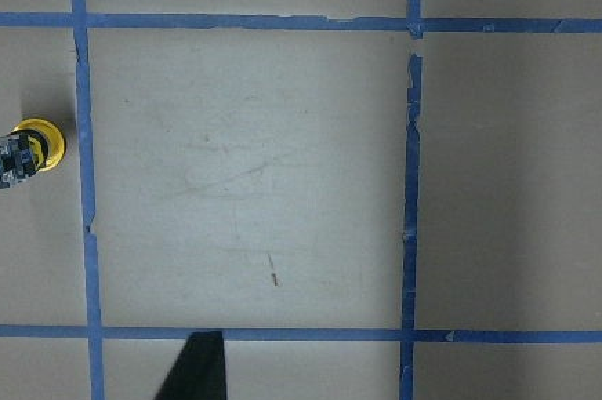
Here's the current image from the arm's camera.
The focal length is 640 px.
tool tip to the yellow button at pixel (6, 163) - 337 millimeters.
